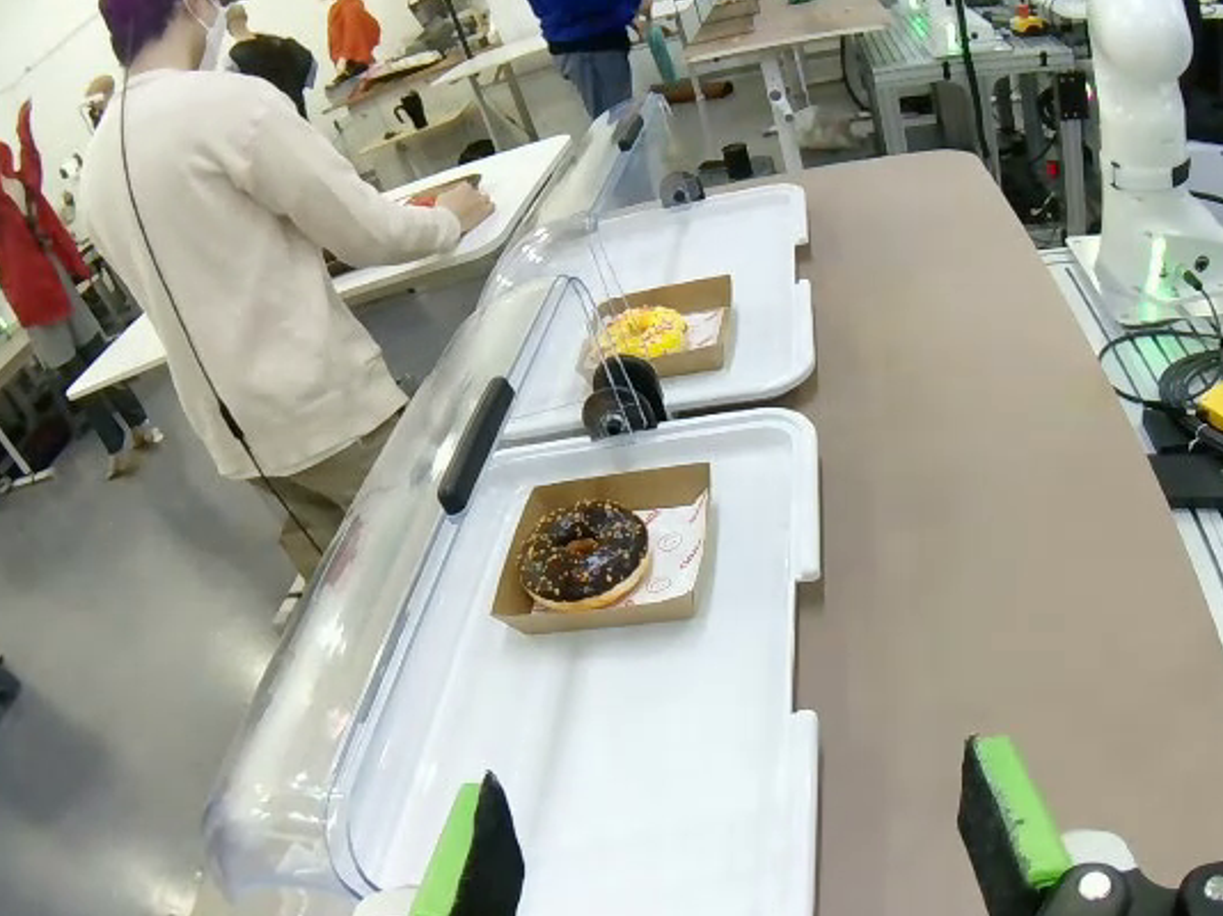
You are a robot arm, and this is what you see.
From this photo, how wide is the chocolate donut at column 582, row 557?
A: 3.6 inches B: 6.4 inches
A
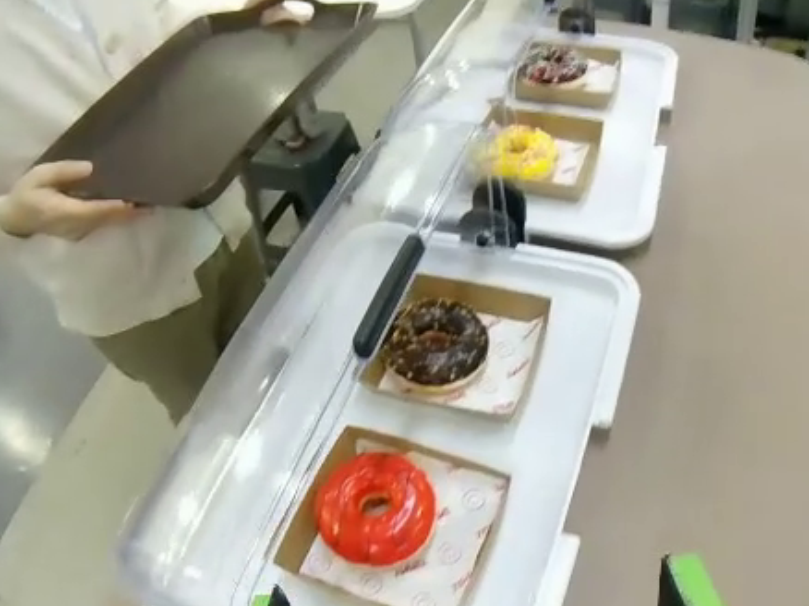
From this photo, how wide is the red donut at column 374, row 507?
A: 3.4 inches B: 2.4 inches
A
